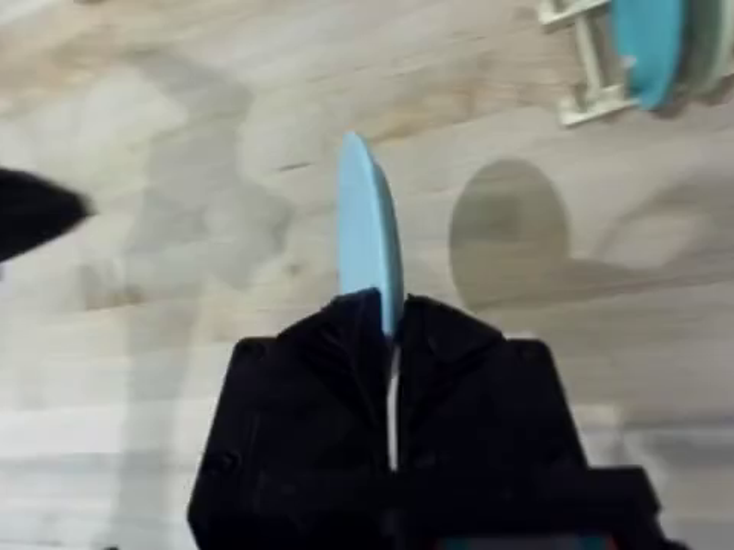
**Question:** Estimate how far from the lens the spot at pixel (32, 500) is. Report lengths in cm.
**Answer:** About 58.6cm

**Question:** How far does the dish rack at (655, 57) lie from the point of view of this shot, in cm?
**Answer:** About 28.0cm

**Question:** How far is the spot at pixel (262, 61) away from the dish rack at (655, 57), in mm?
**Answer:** About 309mm

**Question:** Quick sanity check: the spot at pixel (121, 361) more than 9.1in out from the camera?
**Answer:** Yep

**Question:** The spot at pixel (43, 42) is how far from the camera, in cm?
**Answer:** About 58.1cm

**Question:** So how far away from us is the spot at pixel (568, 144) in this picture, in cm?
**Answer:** About 36.9cm

